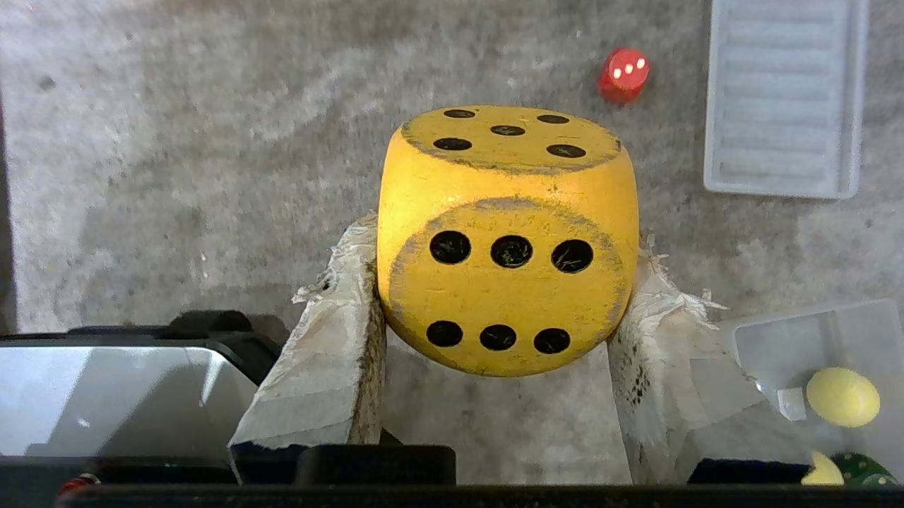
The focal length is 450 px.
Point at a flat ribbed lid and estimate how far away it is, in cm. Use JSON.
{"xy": [783, 99], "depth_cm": 56.7}
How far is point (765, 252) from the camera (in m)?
0.569
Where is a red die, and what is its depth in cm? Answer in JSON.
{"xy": [624, 71], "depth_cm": 53.1}
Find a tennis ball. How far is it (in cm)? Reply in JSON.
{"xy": [842, 396], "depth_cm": 50.9}
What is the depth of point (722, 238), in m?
0.573
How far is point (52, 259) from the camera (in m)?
0.634
